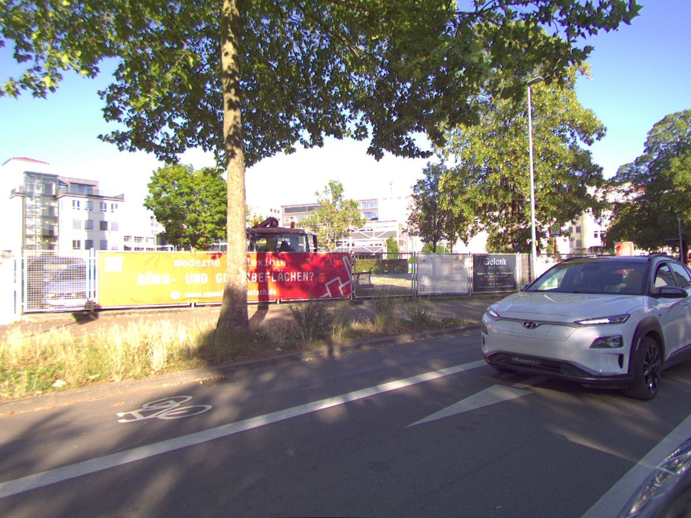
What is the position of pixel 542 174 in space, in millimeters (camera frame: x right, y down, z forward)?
(9237, -3828, 20555)

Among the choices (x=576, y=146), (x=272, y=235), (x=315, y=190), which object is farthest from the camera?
(x=315, y=190)

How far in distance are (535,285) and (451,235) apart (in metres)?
19.3

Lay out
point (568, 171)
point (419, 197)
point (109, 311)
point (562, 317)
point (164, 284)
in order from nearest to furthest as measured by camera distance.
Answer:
1. point (562, 317)
2. point (109, 311)
3. point (164, 284)
4. point (568, 171)
5. point (419, 197)

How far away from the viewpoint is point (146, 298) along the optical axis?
38.0ft

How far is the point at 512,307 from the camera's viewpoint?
5350 millimetres

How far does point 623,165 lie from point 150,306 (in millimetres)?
47632

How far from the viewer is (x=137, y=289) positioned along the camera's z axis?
11.5 m

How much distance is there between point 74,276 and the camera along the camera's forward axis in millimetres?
10833

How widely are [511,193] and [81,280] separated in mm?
18676

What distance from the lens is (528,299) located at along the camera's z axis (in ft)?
17.7

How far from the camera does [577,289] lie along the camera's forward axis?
5670 millimetres

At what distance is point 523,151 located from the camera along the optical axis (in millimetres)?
23058

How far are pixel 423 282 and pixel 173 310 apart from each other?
28.0 feet

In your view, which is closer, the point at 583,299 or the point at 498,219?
the point at 583,299

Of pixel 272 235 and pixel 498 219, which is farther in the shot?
pixel 498 219

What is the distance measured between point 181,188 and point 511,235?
72.9ft

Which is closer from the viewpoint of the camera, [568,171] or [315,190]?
[568,171]

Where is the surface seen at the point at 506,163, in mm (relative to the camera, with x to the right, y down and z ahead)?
(7286, -4180, 19775)

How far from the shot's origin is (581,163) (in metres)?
20.2

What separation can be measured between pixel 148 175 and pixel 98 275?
2241 centimetres

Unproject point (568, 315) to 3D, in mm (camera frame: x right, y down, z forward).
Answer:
(2410, 590, 4785)

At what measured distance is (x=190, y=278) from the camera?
12.1 metres
